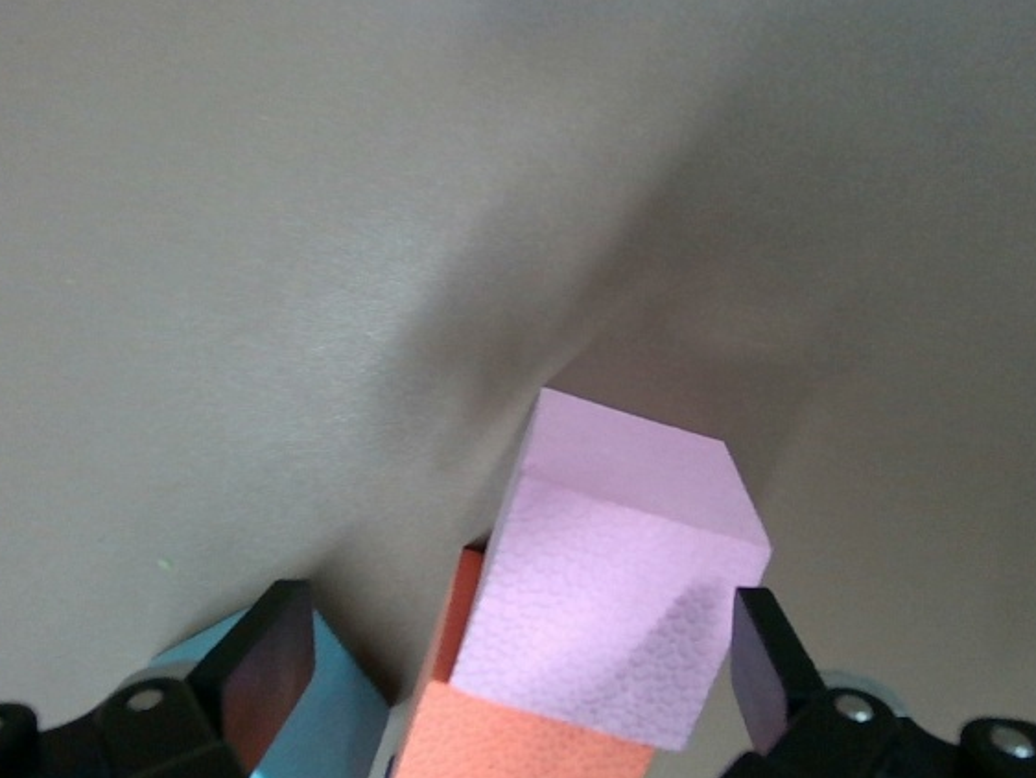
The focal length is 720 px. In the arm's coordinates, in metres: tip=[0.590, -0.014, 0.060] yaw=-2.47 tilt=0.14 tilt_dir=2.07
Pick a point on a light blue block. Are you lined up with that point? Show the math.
Light blue block: at (327, 745)
Where the gripper would land: (523, 618)
Offset right in the image ≈ -0.064 m
Offset up in the image ≈ -0.064 m
Image right, in the arm's axes = (cos(yaw), sin(yaw)) = (cos(-2.47), sin(-2.47)) = (-0.783, -0.622)
Image up, in the arm's axes = (-sin(yaw), cos(yaw)) = (0.622, -0.783)
Move = offset right × image right + offset up × image up = -0.064 × (-0.783, -0.622) + (-0.064) × (0.622, -0.783) = (0.010, 0.090) m
New position = tip + move = (0.590, -0.014) + (0.010, 0.090) = (0.600, 0.076) m
Length of the move = √(0.010² + 0.090²) = 0.091 m
Lined up (within 0.02 m)? 0.091 ≥ 0.02, so no
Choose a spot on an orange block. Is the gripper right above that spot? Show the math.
Orange block: at (465, 740)
Where the gripper would land: (523, 618)
Offset right in the image ≈ -0.016 m
Offset up in the image ≈ -0.035 m
Image right, in the arm's axes = (cos(yaw), sin(yaw)) = (cos(-2.47), sin(-2.47)) = (-0.783, -0.622)
Image up, in the arm's axes = (-sin(yaw), cos(yaw)) = (0.622, -0.783)
Move = offset right × image right + offset up × image up = -0.016 × (-0.783, -0.622) + (-0.035) × (0.622, -0.783) = (-0.009, 0.037) m
New position = tip + move = (0.590, -0.014) + (-0.009, 0.037) = (0.581, 0.023) m
Length of the move = √((-0.009)² + 0.037²) = 0.038 m
Lined up (within 0.02 m)? 0.038 ≥ 0.02, so no
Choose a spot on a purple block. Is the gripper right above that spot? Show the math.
Purple block: at (629, 533)
Where the gripper would land: (523, 618)
Offset right in the image ≈ 0.025 m
Offset up in the image ≈ 0.021 m
Image right, in the arm's axes = (cos(yaw), sin(yaw)) = (cos(-2.47), sin(-2.47)) = (-0.783, -0.622)
Image up, in the arm's axes = (-sin(yaw), cos(yaw)) = (0.622, -0.783)
Move = offset right × image right + offset up × image up = 0.025 × (-0.783, -0.622) + 0.021 × (0.622, -0.783) = (-0.007, -0.032) m
New position = tip + move = (0.590, -0.014) + (-0.007, -0.032) = (0.583, -0.046) m
Length of the move = √((-0.007)² + (-0.032)²) = 0.033 m
Lined up (within 0.02 m)? 0.033 ≥ 0.02, so no
